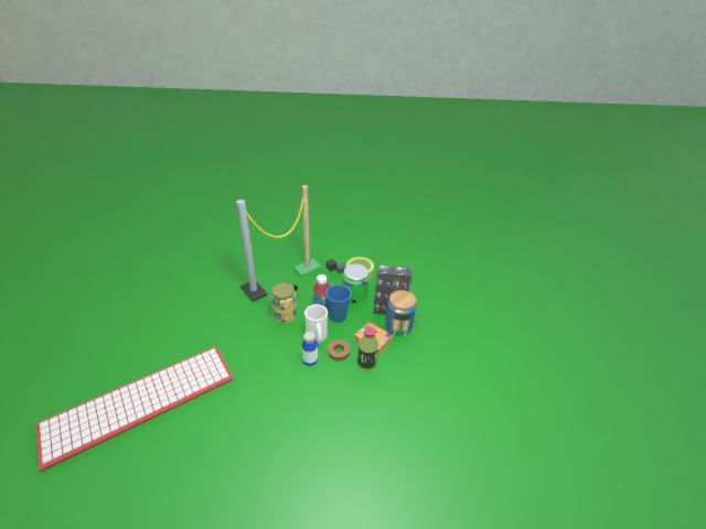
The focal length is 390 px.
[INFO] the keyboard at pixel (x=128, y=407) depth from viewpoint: 95.3 cm
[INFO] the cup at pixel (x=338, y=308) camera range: 118.2 cm
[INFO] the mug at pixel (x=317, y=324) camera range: 111.4 cm
